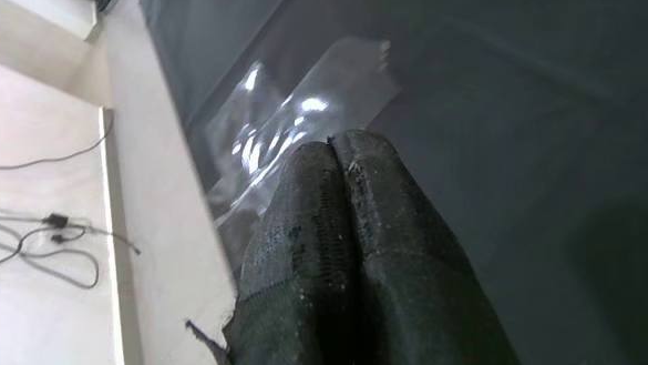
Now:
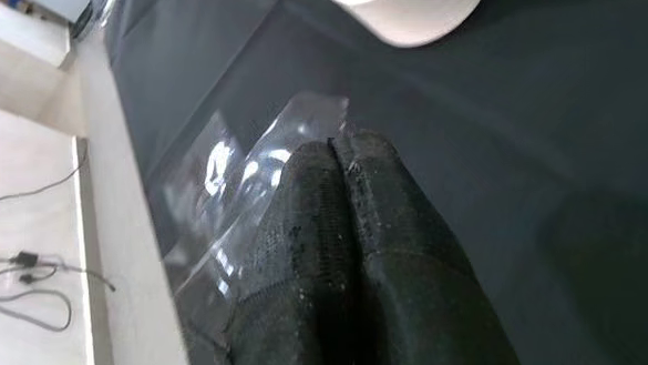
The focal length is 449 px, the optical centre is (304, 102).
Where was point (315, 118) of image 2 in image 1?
[354, 62]
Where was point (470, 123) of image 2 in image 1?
[511, 57]
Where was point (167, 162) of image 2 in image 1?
[207, 110]
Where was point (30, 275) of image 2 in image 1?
[61, 236]
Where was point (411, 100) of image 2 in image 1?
[452, 39]
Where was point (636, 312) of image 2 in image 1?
out of view
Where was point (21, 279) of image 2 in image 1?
[53, 238]
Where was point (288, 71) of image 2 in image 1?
[328, 20]
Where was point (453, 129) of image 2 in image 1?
[494, 63]
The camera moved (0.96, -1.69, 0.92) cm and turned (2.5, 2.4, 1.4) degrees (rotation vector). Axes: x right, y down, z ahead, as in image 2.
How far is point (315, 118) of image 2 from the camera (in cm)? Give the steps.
In image 1: (354, 62)
Lens distortion: small
Corrected for the turn = (354, 62) rotated by (-2.5, -2.4, -1.4) degrees = (334, 81)
Shift in y = 81 − 118 = -37 px
Pixels from centre = 81 − 102 = -21 px
Depth = (focal length × move down − pixels from centre × move ahead) / shift = (449 × (-1.69) − (-21) × 0.92) / (-37) = (-758.81 − (-19.32)) / (-37) = -739.49 / (-37) = 20.0 cm
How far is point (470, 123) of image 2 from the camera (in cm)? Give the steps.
In image 1: (511, 57)
Lens distortion: small
Corrected for the turn = (511, 57) rotated by (-2.5, -2.4, -1.4) degrees = (487, 73)
Shift in y = 73 − 123 = -50 px
Pixels from centre = 73 − 102 = -29 px
Depth = (focal length × move down − pixels from centre × move ahead) / shift = (449 × (-1.69) − (-29) × 0.92) / (-50) = (-758.81 − (-26.68)) / (-50) = -732.13 / (-50) = 14.6 cm
